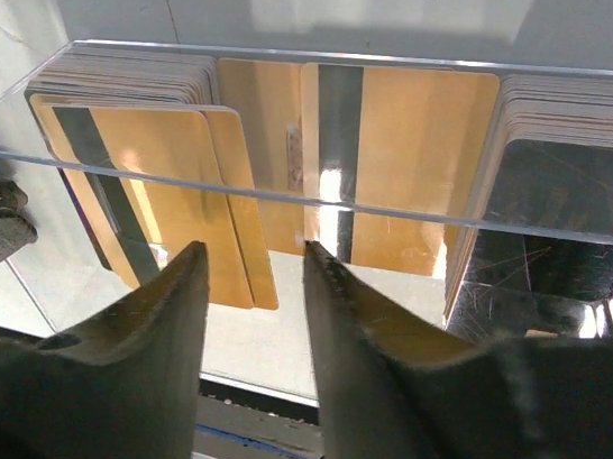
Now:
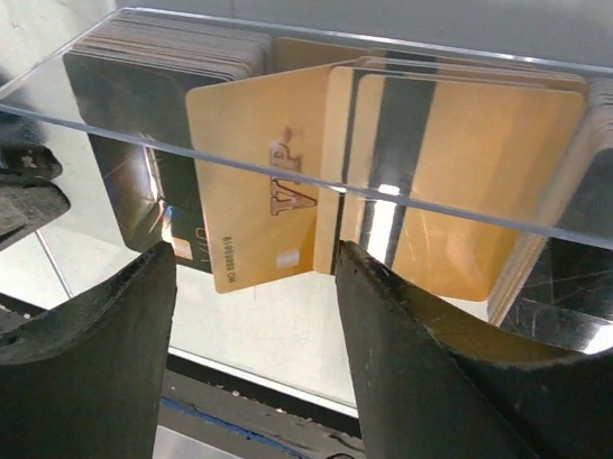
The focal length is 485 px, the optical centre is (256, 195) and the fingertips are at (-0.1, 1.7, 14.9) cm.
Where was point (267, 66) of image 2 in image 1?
[212, 88]
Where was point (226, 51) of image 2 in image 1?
[172, 76]
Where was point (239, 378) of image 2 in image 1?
[229, 386]
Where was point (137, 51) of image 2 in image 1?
[89, 82]
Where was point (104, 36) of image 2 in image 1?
[58, 70]
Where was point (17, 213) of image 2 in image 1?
out of view
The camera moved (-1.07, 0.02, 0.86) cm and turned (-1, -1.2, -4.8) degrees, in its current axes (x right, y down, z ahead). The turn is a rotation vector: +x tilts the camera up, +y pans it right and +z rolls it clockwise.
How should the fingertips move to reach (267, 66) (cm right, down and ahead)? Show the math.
Match in image 1: (212, 88)
Lens distortion: small
Corrected for the turn = (212, 88) rotated by (1, 1.2, 4.8) degrees = (232, 76)
Shift in x = 232 - 267 = -35 px
Pixels from centre = 232 - 256 = -24 px
Depth = (focal length × move right - pixels from centre × move ahead) / shift = (485 × (-1.07) - (-24) × 0.86) / (-35) = (-518.95 - (-20.64)) / (-35) = -498.31 / (-35) = 14.2 cm
Right of the camera = (x - centre x) × depth / focal length = (267 - 256) × 14.2 / 485 = 0.3 cm
Down from the camera = (y - centre y) × depth / focal length = (66 - 195) × 14.2 / 485 = -3.8 cm
Offset = (right, down, depth) - fingertips = (0.3, -3.8, 14.2) - (-0.1, 1.7, 14.9) = (0.4, -5.5, -0.7) cm
If I closed now, would that point be between the fingertips? no
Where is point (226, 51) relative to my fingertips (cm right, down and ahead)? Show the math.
Match in image 1: (172, 76)
Lens distortion: small
Corrected for the turn = (172, 76) rotated by (1, 1.2, 4.8) degrees = (193, 61)
Shift in x = 193 - 226 = -33 px
Pixels from centre = 193 - 256 = -63 px
Depth = (focal length × move right - pixels from centre × move ahead) / shift = (485 × (-1.07) - (-63) × 0.86) / (-33) = (-518.95 - (-54.18)) / (-33) = -464.77 / (-33) = 14.1 cm
Right of the camera = (x - centre x) × depth / focal length = (226 - 256) × 14.1 / 485 = -0.9 cm
Down from the camera = (y - centre y) × depth / focal length = (51 - 195) × 14.1 / 485 = -4.2 cm
Offset = (right, down, depth) - fingertips = (-0.9, -4.2, 14.1) - (-0.1, 1.7, 14.9) = (-0.8, -5.9, -0.8) cm
If I closed now, would that point be between the fingertips? no
